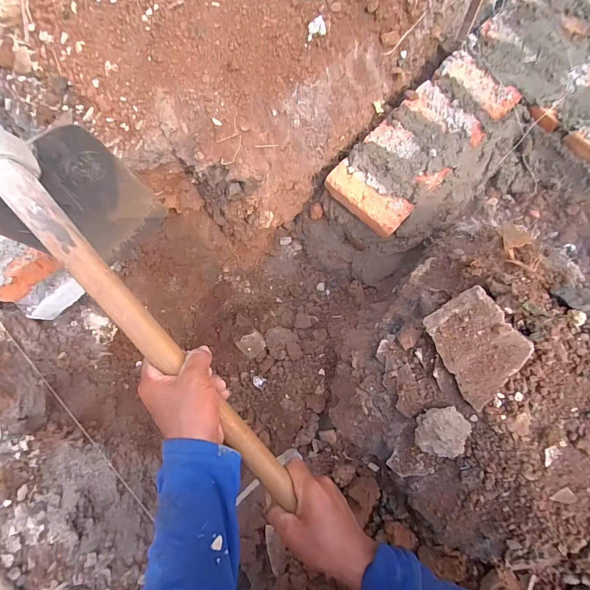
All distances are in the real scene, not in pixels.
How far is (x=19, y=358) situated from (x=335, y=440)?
0.611 metres

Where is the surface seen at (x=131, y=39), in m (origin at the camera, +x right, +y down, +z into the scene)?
(-0.267, -0.417, 0.572)

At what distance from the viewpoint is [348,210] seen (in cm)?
69.5

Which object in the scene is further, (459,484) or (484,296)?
(459,484)

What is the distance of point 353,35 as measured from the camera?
61.3 cm

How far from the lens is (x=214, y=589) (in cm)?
30.1

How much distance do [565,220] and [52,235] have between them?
857 mm

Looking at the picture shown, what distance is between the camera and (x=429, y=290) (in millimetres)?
550

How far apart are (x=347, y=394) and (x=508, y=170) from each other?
1.873 ft

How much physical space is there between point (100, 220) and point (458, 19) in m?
0.831

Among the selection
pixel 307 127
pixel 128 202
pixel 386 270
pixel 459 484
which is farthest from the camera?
pixel 386 270

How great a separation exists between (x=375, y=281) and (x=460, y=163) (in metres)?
0.276

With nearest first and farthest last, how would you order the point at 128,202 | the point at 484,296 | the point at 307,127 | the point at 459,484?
the point at 484,296 → the point at 459,484 → the point at 128,202 → the point at 307,127

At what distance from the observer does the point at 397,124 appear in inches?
26.60

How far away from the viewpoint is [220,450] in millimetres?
351

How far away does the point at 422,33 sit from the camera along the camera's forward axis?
0.664 meters

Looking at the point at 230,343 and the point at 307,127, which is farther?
the point at 230,343

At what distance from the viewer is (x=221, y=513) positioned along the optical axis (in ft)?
1.123

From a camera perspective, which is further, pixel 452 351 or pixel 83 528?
pixel 83 528

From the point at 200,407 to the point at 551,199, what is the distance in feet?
2.600

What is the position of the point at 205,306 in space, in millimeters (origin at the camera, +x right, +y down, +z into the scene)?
(-221, 28, 865)

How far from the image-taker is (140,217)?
588 millimetres

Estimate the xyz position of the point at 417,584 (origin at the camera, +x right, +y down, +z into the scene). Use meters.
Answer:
(0.122, 0.289, 0.348)
